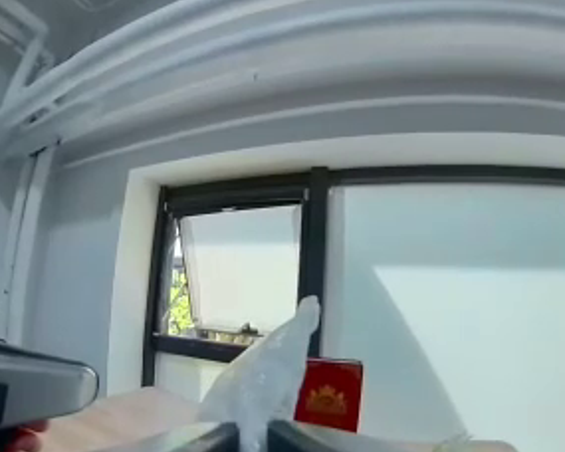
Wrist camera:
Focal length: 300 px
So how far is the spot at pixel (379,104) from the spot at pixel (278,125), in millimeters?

Roughly 419 millimeters

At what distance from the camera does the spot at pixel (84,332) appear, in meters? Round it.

Roughly 1.30 meters

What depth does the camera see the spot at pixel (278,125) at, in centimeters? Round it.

Roughly 128 centimeters

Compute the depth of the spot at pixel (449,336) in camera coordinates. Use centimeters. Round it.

Roughly 116 centimeters

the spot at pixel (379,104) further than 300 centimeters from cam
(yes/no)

No

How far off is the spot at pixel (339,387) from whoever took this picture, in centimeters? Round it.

Roughly 65 centimeters

